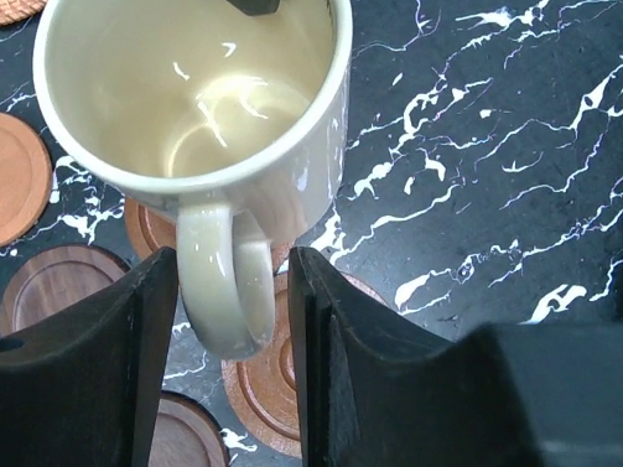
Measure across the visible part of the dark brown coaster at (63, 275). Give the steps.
Physical size ≈ 7.4 cm
Opposite edges: (0, 307), (107, 252)
Size in the image = √((107 - 0)² + (307 - 252)²) = 120 px
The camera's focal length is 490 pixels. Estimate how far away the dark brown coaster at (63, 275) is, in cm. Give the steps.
Distance from the camera = focal length × physical size / size in the image = 490 × 7.4 / 120 = 30.2 cm
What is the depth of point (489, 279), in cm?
29.6
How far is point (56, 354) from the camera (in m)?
0.07
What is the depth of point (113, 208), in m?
0.31
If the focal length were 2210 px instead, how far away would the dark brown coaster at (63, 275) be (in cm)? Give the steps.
Distance from the camera = focal length × physical size / size in the image = 2210 × 7.4 / 120 = 136.3 cm
